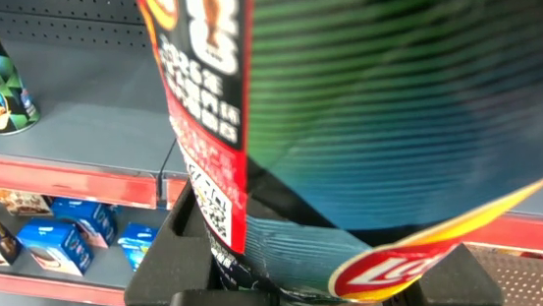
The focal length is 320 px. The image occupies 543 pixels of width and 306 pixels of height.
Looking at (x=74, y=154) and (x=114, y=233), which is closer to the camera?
(x=74, y=154)

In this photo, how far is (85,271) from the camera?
2.265 ft

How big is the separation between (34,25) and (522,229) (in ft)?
2.720

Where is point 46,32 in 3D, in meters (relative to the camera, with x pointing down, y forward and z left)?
(-0.224, 0.595, 0.420)

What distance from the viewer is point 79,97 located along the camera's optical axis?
0.498m

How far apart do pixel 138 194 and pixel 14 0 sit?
1.531 feet

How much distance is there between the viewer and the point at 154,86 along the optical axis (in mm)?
510

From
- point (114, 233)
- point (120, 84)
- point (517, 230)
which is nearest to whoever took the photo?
point (517, 230)

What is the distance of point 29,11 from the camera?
575 mm

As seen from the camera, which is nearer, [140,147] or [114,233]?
[140,147]

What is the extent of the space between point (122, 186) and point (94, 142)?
0.269 ft

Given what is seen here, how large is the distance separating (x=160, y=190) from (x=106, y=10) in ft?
1.231

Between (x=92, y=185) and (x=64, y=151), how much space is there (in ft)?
0.209

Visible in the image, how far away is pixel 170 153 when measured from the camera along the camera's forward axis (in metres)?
0.420

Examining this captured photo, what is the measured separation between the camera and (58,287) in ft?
2.229

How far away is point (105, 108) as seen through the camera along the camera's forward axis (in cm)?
47.8

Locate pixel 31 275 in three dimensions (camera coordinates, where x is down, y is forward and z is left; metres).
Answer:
(0.259, 0.683, 0.509)

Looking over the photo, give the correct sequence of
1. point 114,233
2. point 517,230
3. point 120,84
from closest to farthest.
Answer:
point 517,230, point 120,84, point 114,233

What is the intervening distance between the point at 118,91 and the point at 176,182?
218 millimetres

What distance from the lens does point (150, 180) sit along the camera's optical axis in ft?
1.278

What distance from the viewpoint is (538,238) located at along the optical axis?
0.371m

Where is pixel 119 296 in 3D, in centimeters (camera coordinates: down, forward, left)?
(30.0, 67.3, 31.8)
